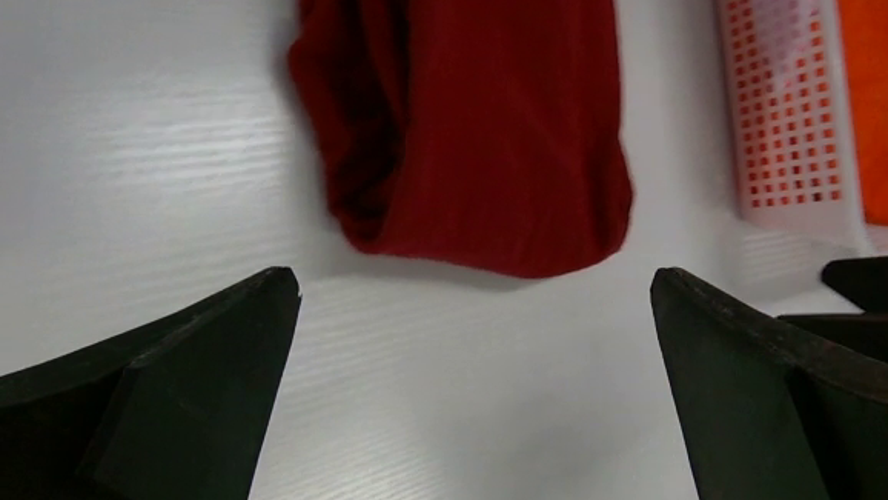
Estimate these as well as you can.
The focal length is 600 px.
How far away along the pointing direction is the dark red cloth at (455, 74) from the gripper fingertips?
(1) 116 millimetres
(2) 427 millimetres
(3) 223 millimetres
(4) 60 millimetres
1
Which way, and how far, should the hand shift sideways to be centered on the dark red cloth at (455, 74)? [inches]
0.4 inches left
